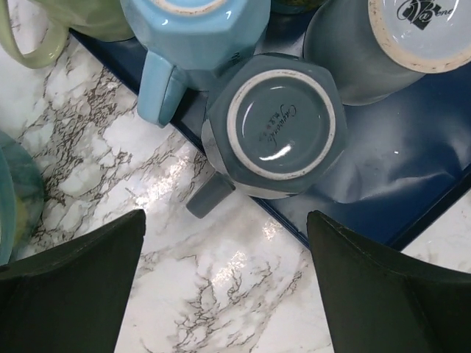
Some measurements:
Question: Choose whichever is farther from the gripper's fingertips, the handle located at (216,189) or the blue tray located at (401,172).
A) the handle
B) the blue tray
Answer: B

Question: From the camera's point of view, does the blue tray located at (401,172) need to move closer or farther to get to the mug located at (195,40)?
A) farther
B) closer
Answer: B

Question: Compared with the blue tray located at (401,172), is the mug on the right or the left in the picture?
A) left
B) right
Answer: A

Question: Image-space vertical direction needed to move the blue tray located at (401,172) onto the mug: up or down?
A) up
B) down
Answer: A

